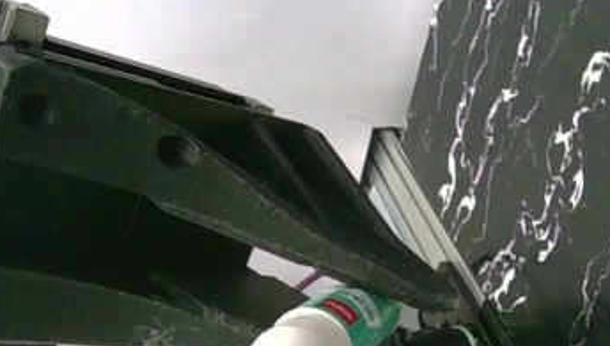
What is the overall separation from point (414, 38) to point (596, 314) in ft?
1.230

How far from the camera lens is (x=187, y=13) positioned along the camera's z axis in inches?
28.55

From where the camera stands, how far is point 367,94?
817 mm

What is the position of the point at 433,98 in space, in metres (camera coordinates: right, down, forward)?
(0.119, -0.067, 0.717)

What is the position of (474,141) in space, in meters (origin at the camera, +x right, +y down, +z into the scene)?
(0.140, -0.025, 0.639)

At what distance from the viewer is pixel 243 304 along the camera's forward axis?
0.206m

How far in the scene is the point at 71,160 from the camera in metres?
0.181

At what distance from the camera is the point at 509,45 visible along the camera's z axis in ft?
1.938

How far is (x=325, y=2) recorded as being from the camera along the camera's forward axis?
2.464 ft

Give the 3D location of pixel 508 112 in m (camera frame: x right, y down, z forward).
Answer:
(0.155, -0.045, 0.590)

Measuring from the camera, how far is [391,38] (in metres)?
0.787

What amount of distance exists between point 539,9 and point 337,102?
293 millimetres

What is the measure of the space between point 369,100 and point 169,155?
64.4cm

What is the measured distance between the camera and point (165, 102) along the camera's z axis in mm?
204

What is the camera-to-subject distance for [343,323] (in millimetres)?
174

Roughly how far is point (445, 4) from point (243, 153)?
522mm

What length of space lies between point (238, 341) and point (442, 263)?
502mm
